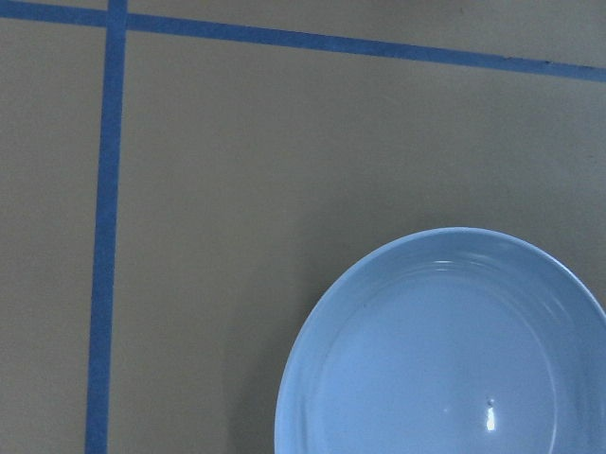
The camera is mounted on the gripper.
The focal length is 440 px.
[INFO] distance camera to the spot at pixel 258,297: 9.3 in.
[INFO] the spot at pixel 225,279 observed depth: 9.2 in.
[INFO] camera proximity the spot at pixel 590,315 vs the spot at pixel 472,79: The spot at pixel 590,315.
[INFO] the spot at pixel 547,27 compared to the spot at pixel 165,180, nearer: The spot at pixel 165,180.
